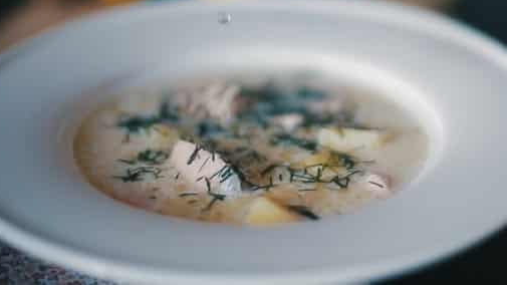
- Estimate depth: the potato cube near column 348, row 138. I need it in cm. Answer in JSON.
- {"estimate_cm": 52.0}
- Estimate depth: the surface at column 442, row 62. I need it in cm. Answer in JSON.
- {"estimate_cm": 56.8}
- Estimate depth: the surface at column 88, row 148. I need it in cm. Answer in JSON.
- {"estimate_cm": 51.7}
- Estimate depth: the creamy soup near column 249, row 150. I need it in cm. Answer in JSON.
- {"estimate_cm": 52.0}
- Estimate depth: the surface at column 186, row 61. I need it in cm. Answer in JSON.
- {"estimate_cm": 59.0}
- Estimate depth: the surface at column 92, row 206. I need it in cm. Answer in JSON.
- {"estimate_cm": 45.5}
